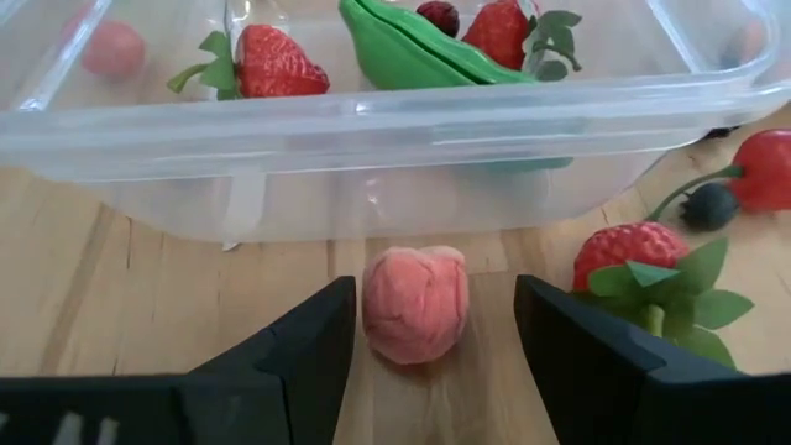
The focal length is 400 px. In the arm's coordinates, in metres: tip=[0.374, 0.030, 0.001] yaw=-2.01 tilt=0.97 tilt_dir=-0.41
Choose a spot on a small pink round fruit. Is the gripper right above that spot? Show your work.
Small pink round fruit: at (414, 304)
Spot straight below the gripper: (440, 291)
Error right in the image ≈ -0.006 m
Error up in the image ≈ -0.010 m
Image right, in the arm's axes = (cos(yaw), sin(yaw)) = (cos(-2.01), sin(-2.01)) = (-0.425, -0.905)
Image up, in the arm's axes = (-sin(yaw), cos(yaw)) = (0.905, -0.425)
Move = error right × image right + error up × image up = -0.006 × (-0.425, -0.905) + (-0.010) × (0.905, -0.425) = (-0.007, 0.010) m
New position = tip + move = (0.374, 0.030) + (-0.007, 0.010) = (0.367, 0.040) m
Length of the move = √((-0.007)² + 0.010²) = 0.012 m
Lined up (within 0.02 m)? 0.012 < 0.02, so yes
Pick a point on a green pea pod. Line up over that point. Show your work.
Green pea pod: at (427, 53)
Spot straight below the gripper: (440, 291)
Error right in the image ≈ -0.001 m
Error up in the image ≈ 0.071 m
Image right, in the arm's axes = (cos(yaw), sin(yaw)) = (cos(-2.01), sin(-2.01)) = (-0.425, -0.905)
Image up, in the arm's axes = (-sin(yaw), cos(yaw)) = (0.905, -0.425)
Move = error right × image right + error up × image up = -0.001 × (-0.425, -0.905) + 0.071 × (0.905, -0.425) = (0.065, -0.029) m
New position = tip + move = (0.374, 0.030) + (0.065, -0.029) = (0.439, 0.001) m
Length of the move = √(0.065² + (-0.029)²) = 0.071 m
Lined up before the move (within 0.02 m)? 0.071 ≥ 0.02, so no
